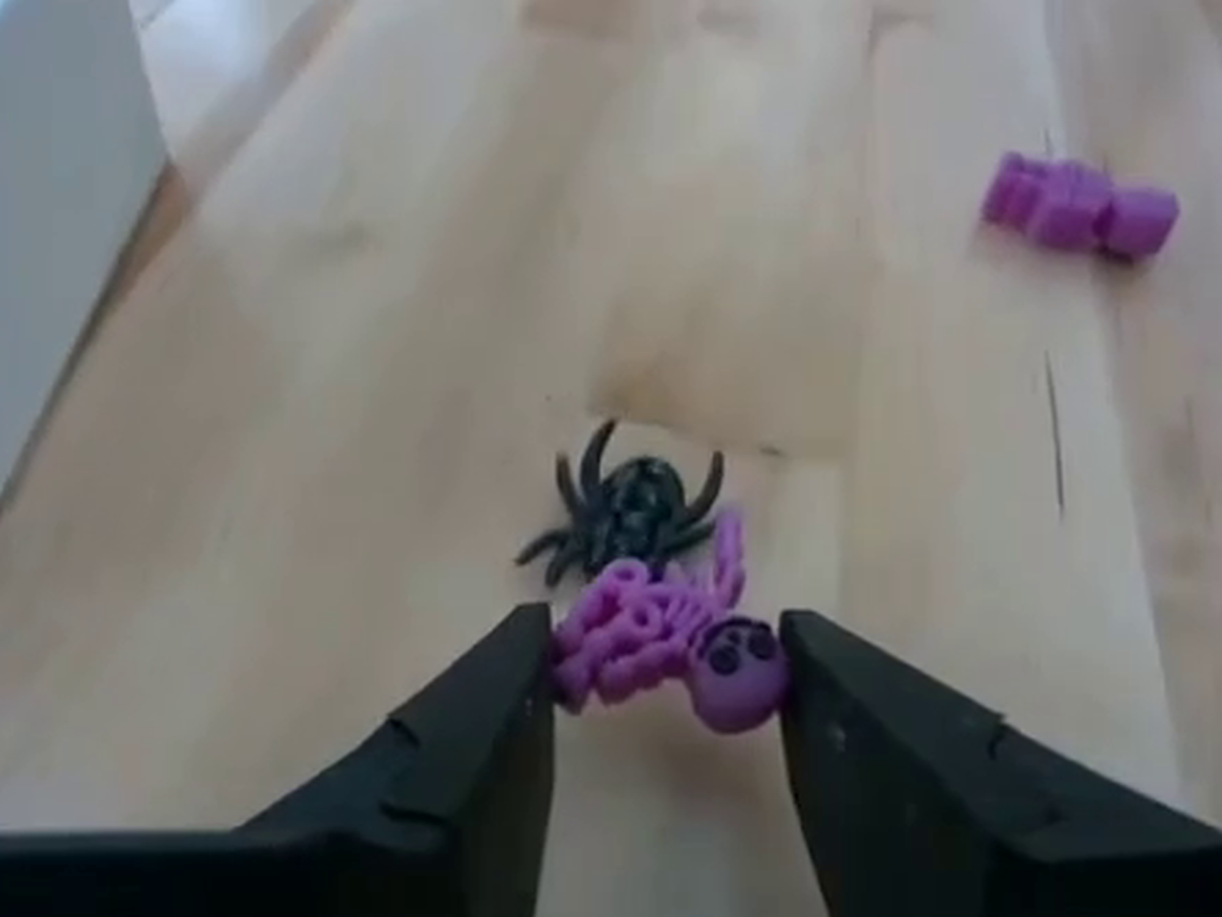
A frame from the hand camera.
Q: What's the purple toy at pixel column 1055, row 199's width?
A: 0.016 metres
Q: Which of the purple toy at pixel column 1055, row 199 and the tiny black toy spider at pixel column 631, row 521 is at the greater distance from the camera?
A: The purple toy
Q: Please give distance of the tiny black toy spider at pixel column 631, row 521 from the purple toy at pixel column 1055, row 199.
A: 0.112 metres
